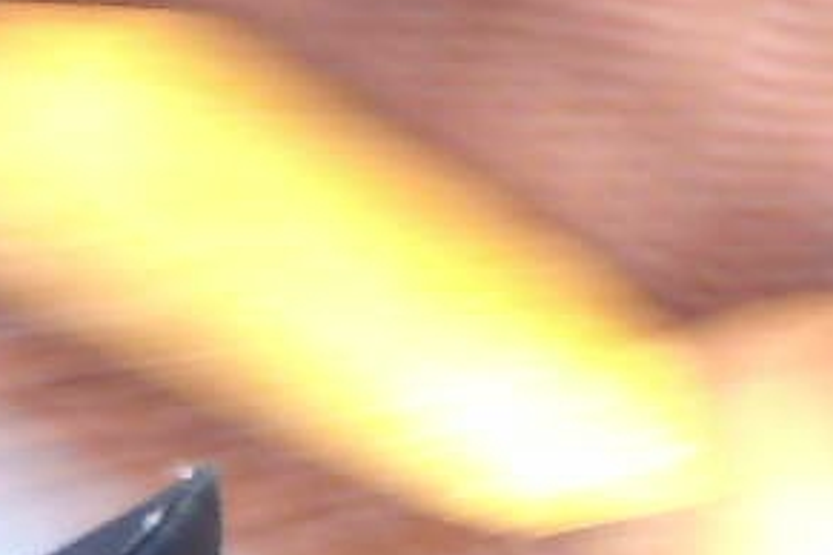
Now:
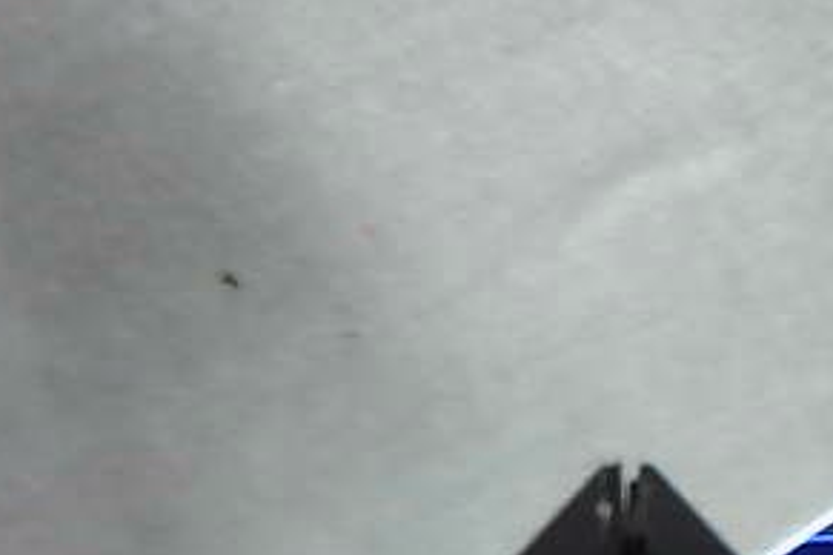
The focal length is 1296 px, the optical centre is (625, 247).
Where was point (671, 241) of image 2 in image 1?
out of view
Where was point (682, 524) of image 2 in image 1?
on the gripper
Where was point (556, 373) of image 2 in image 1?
out of view
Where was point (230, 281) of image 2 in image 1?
out of view
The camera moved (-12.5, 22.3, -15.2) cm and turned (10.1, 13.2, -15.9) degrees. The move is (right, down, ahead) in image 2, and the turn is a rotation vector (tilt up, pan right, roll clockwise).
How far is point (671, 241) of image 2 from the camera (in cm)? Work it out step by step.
Same point in image 1: out of view, so can't triangulate
Depth ~ 41.1 cm
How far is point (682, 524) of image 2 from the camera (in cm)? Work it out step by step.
Same point in image 1: it moves with the camera, so can't triangulate
Depth ~ 11.5 cm
